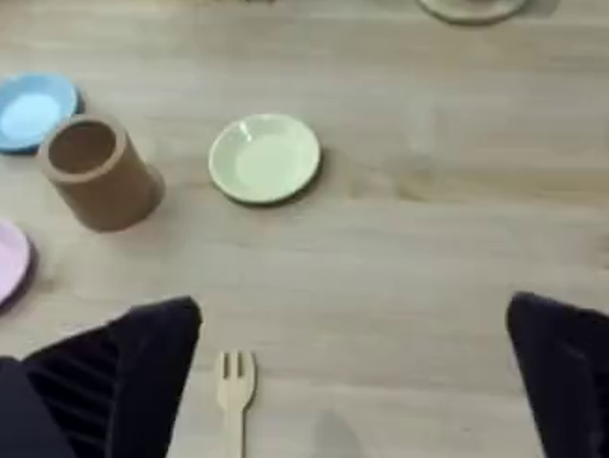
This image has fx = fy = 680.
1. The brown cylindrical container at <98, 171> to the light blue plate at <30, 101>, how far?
0.158 meters
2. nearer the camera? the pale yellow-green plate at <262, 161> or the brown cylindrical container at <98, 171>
the brown cylindrical container
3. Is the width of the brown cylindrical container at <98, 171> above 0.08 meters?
no
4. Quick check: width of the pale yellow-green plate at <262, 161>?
0.079 meters
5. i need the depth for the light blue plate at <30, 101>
0.536 meters
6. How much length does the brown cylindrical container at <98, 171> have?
0.078 meters
